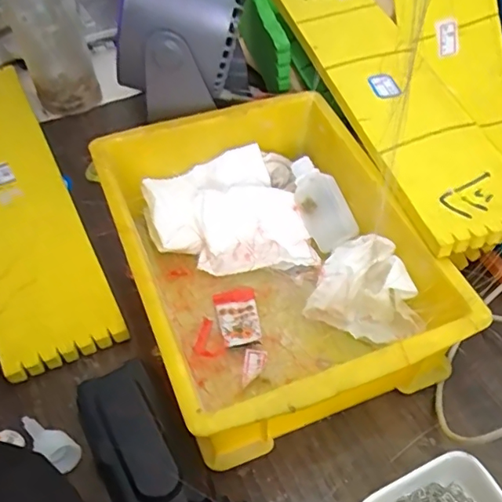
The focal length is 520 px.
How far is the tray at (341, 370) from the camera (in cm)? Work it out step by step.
Opposite edges: (148, 125), (270, 452)
True size ≈ 24.2 cm
Size in pixels = √((270 − 148)² + (452 − 125)²) = 349 px
Distance = focal length × true size ÷ size in pixels = 520 × 24.2 ÷ 349 = 36.1 cm
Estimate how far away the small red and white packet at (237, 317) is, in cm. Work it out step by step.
Opposite edges: (231, 289), (244, 345)
True size ≈ 4.1 cm
Size in pixels = √((244 − 231)² + (345 − 289)²) = 57 px
Distance = focal length × true size ÷ size in pixels = 520 × 4.1 ÷ 57 = 37.4 cm
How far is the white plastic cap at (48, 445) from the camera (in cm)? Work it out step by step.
Opposite edges: (22, 418), (78, 464)
True size ≈ 4.4 cm
Size in pixels = √((78 − 22)² + (464 − 418)²) = 72 px
Distance = focal length × true size ÷ size in pixels = 520 × 4.4 ÷ 72 = 31.8 cm
